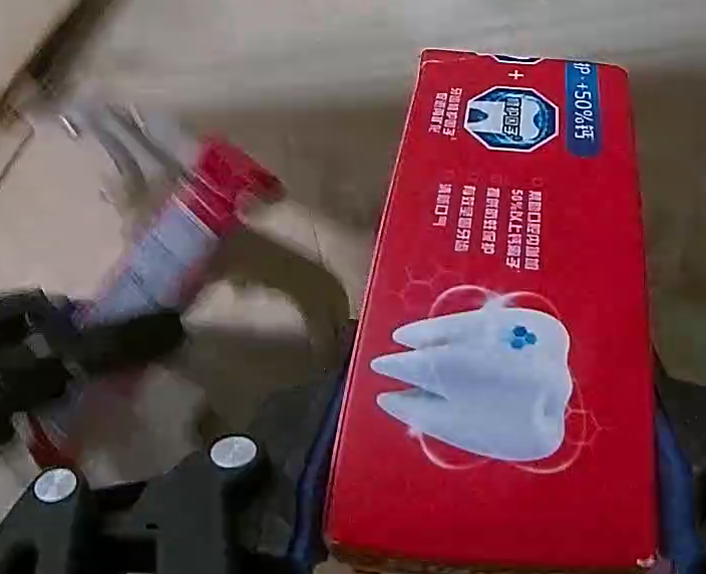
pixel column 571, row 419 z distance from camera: 8.8 cm
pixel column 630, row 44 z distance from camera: 15.2 cm
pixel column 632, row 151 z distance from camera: 10.9 cm
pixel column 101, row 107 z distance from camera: 37.4 cm
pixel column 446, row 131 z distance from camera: 11.8 cm
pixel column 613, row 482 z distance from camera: 8.2 cm
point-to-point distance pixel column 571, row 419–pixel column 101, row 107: 37.5 cm
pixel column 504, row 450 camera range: 8.7 cm
